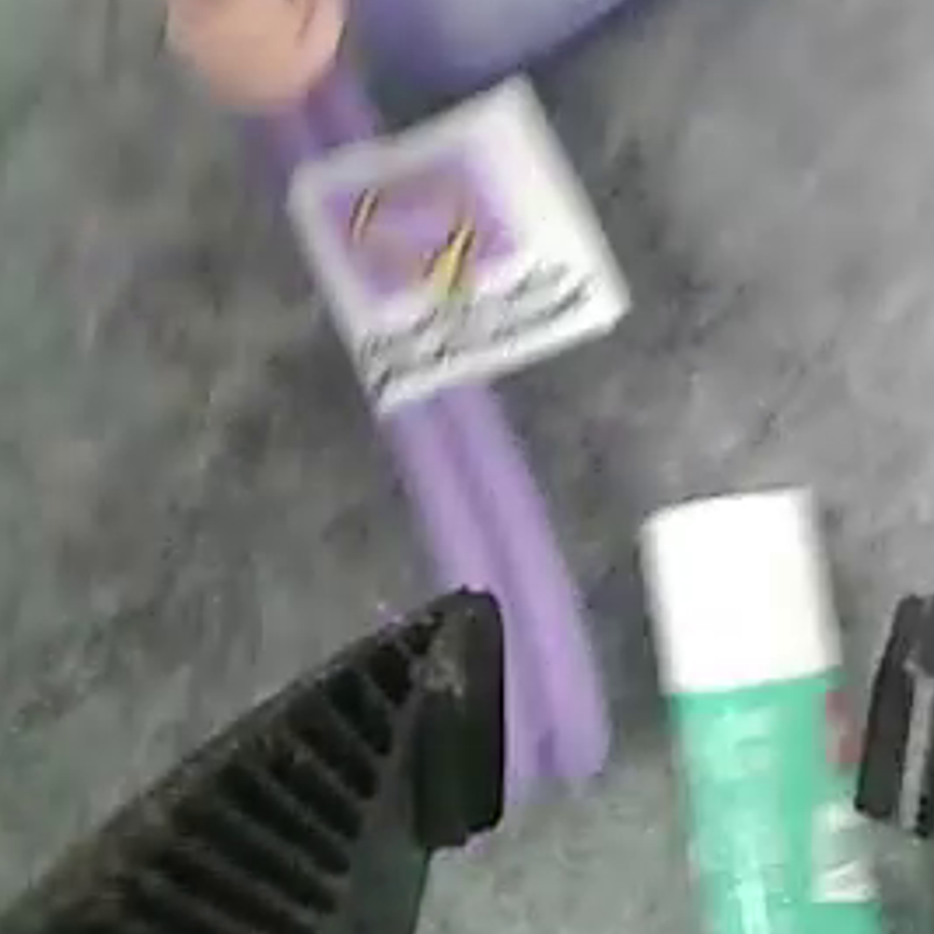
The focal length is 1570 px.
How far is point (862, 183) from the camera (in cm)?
20.7
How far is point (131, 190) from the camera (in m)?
0.200
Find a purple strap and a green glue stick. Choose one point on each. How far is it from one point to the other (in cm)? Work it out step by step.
Purple strap: at (480, 529), depth ≈ 18.9 cm
Green glue stick: at (774, 837), depth ≈ 17.3 cm
Offset in the image plane ≈ 4.7 cm
Depth offset = 18.9 - 17.3 = 1.6 cm
Total distance = √(offset in the image plane² + depth offset²) = √(4.7² + 1.6²) = 5.0 cm
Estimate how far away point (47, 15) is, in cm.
20.4
